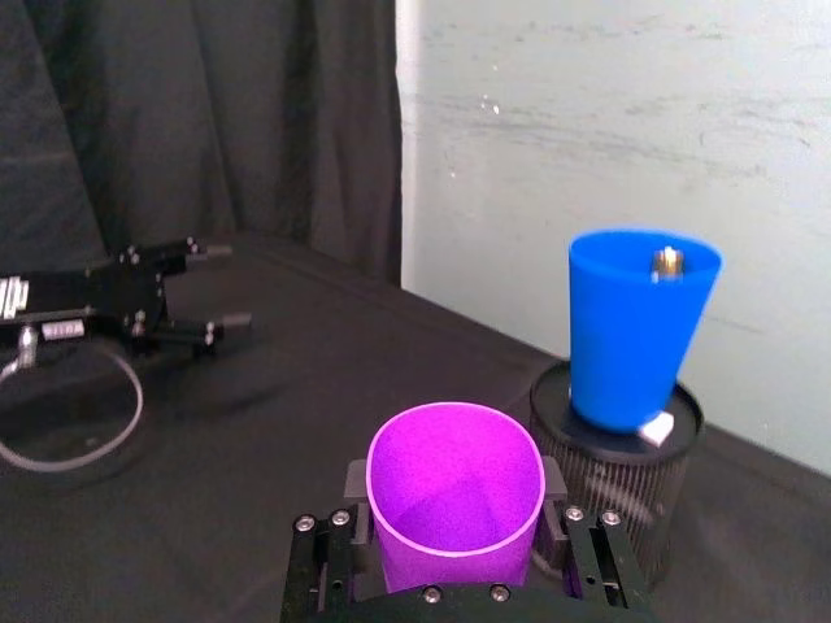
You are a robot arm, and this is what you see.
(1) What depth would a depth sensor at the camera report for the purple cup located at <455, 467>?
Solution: 6.7in.
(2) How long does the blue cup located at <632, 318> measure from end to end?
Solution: 3.6in.
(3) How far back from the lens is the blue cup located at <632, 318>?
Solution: 8.1in.
